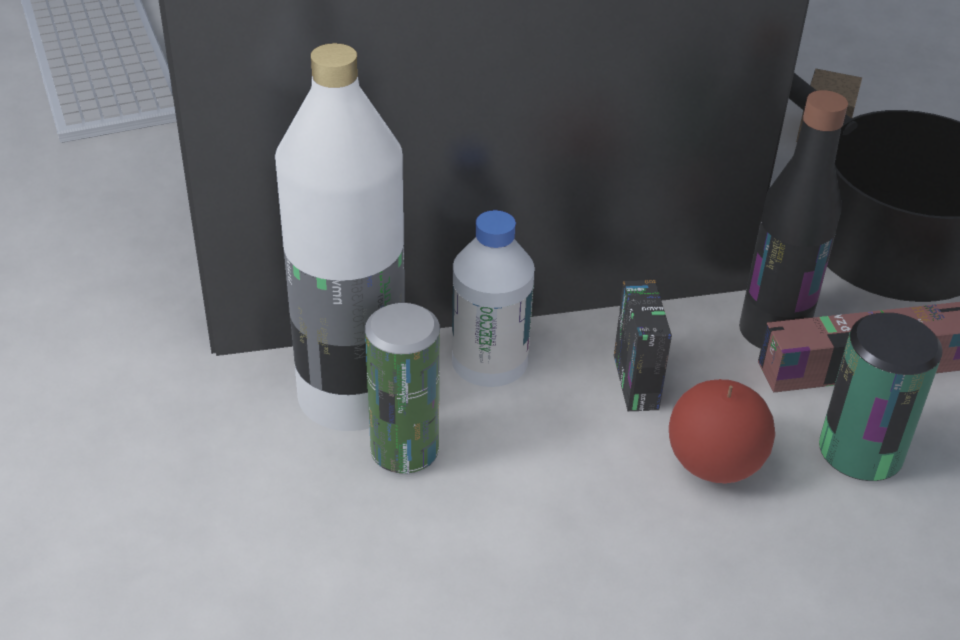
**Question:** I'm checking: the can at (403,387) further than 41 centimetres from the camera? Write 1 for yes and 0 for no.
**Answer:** 1

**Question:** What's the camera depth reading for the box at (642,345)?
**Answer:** 100.9 centimetres

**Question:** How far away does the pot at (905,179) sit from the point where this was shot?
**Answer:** 127.6 centimetres

